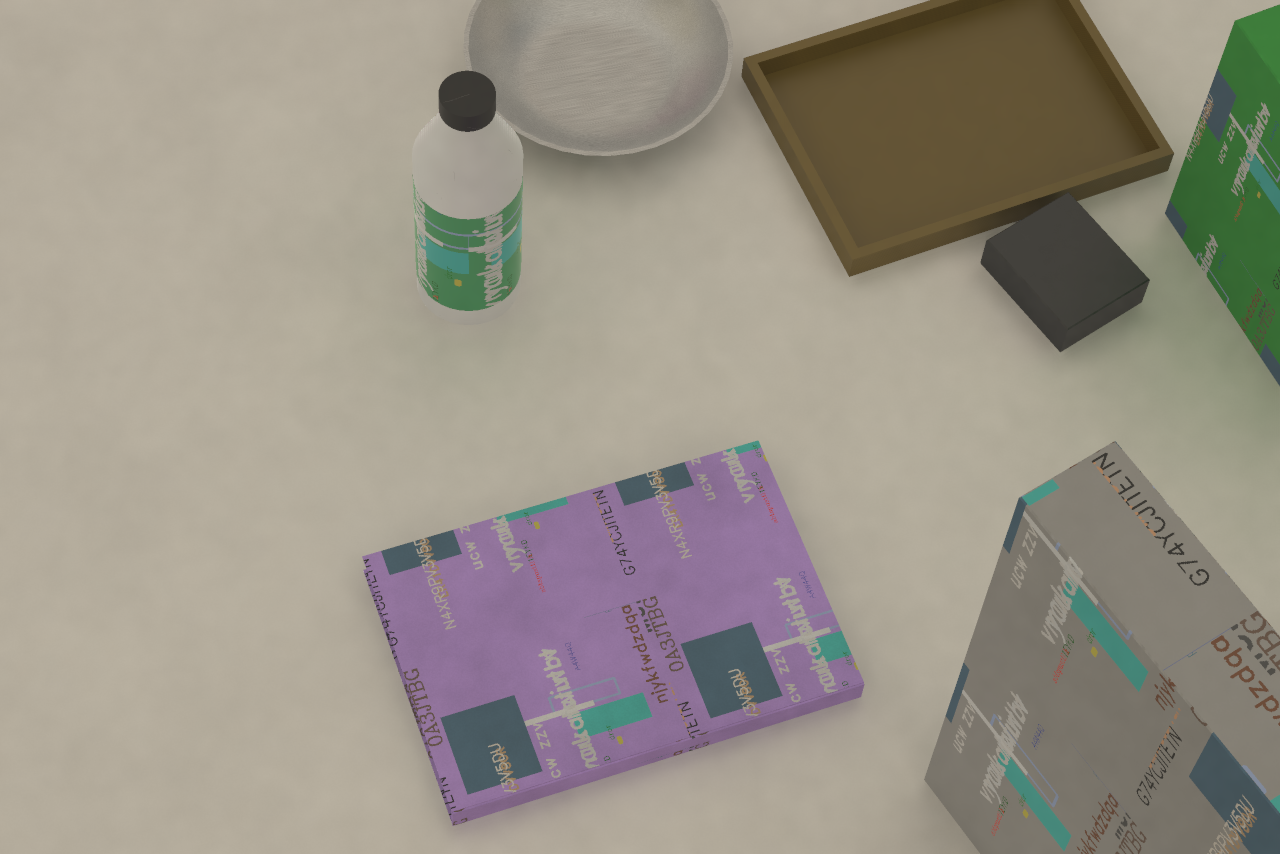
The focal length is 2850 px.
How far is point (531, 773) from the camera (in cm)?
146.9
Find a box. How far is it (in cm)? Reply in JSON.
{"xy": [1064, 271], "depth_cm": 163.2}
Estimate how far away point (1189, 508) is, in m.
1.586
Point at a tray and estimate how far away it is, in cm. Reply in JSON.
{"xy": [951, 121], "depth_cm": 170.9}
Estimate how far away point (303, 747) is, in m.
1.489
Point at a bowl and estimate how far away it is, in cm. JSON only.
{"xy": [601, 68], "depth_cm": 171.5}
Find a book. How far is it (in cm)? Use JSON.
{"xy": [609, 630], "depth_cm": 151.3}
